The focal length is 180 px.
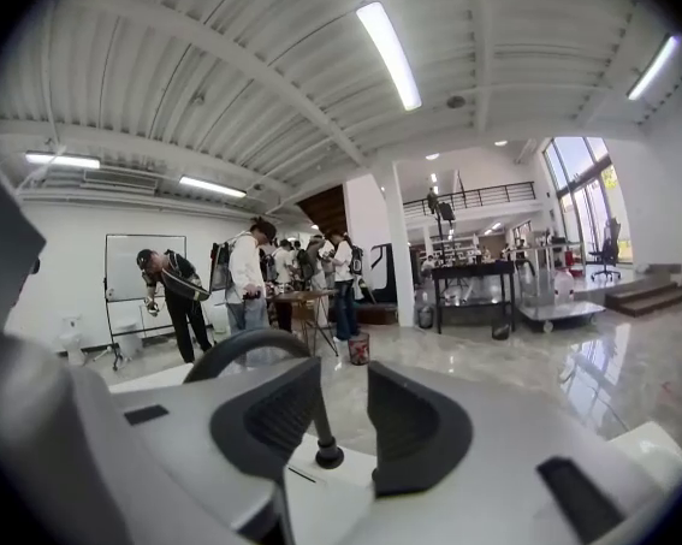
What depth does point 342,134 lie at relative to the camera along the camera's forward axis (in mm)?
2141

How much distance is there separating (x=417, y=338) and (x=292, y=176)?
3.619m

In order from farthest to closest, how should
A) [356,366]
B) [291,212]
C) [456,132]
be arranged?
1. [291,212]
2. [456,132]
3. [356,366]

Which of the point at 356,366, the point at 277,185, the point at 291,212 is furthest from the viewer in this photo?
the point at 291,212

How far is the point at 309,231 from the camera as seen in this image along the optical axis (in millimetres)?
5732

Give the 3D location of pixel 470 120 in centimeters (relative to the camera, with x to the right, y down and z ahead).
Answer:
(190.6, -223.3, 182.0)

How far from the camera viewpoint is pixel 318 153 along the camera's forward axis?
2.706 meters

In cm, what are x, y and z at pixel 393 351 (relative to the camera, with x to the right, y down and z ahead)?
(59.0, 89.3, 189.3)

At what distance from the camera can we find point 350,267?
2.508 meters

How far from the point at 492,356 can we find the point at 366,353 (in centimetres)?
124.3

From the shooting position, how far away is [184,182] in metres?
2.120

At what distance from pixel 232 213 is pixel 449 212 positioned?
183.35 inches

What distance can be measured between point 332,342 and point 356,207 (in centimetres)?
254.7

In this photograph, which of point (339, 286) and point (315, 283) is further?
point (315, 283)

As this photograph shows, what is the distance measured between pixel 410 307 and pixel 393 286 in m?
0.588

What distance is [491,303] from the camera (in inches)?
73.89

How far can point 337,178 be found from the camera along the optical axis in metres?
3.180

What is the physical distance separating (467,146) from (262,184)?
11.388 feet

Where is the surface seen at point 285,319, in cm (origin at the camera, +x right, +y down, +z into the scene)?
(-79.1, 67.1, 249.1)

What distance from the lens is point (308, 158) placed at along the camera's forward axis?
2799 millimetres

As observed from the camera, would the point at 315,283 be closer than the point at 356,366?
No

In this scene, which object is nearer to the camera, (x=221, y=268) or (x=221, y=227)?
(x=221, y=268)

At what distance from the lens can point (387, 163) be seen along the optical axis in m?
2.679
